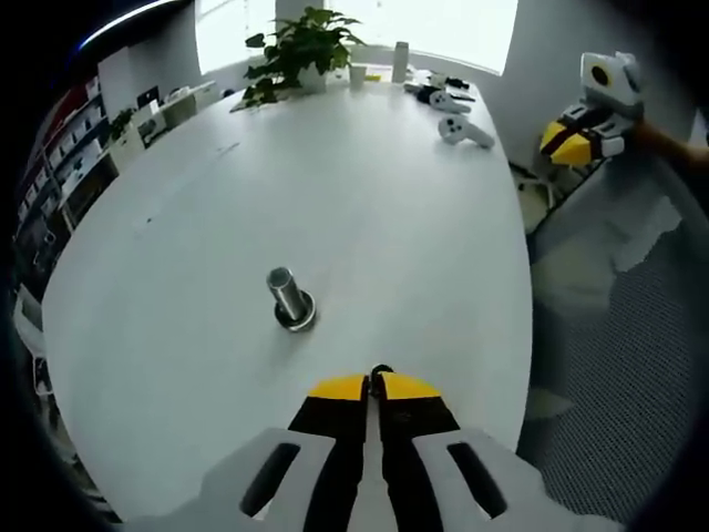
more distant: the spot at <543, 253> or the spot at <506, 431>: The spot at <543, 253>
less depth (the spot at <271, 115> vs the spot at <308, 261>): The spot at <308, 261>
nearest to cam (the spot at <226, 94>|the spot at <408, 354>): The spot at <408, 354>
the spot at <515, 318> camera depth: 21.1 centimeters
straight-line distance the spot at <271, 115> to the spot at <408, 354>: 65.8 centimeters
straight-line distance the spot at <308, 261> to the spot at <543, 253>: 29.7 centimeters
